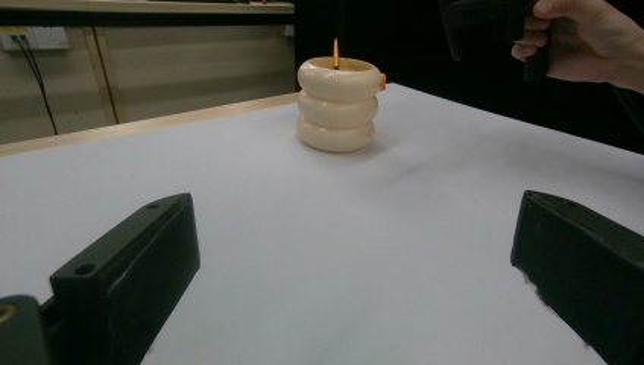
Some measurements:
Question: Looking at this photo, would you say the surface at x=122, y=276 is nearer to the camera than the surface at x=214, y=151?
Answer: yes

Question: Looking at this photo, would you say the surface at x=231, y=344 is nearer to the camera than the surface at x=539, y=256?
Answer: no

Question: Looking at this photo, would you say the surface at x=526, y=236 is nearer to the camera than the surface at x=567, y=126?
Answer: yes

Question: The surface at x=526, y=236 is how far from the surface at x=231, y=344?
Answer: 164 mm

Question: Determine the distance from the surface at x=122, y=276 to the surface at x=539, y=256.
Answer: 94 mm

